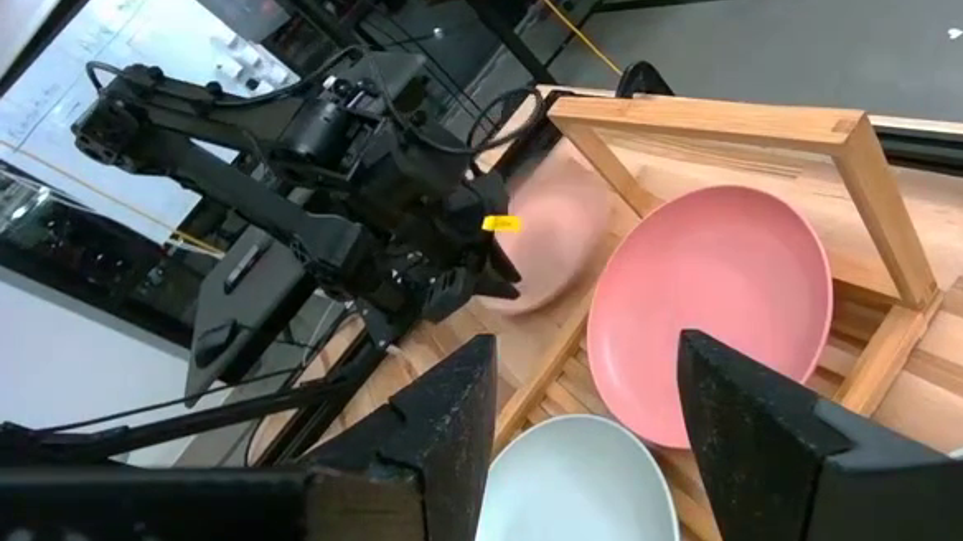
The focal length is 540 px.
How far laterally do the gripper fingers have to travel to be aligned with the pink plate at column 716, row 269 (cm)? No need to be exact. right by 12cm
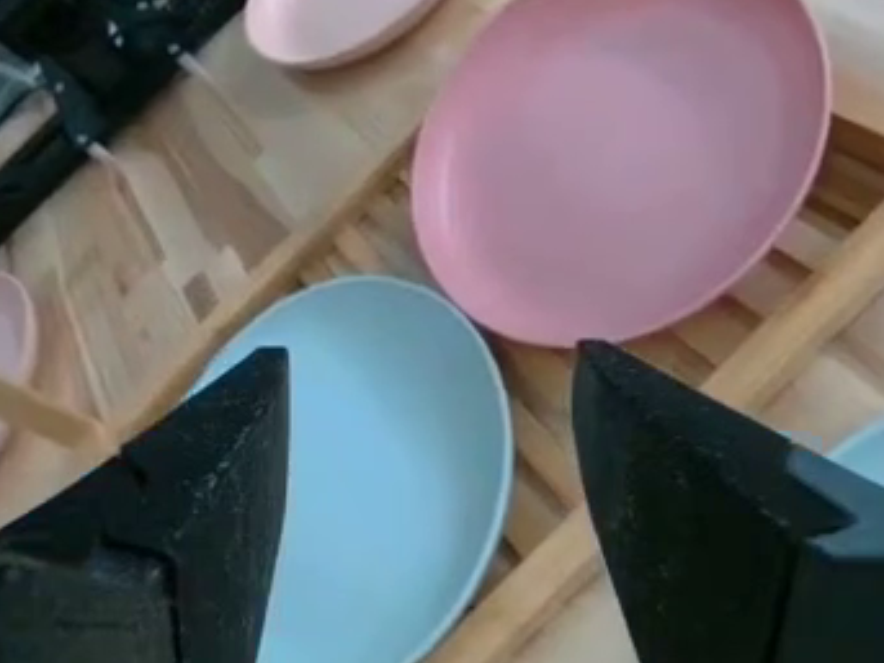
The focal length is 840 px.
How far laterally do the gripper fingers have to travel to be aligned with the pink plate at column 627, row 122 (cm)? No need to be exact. right by 12cm
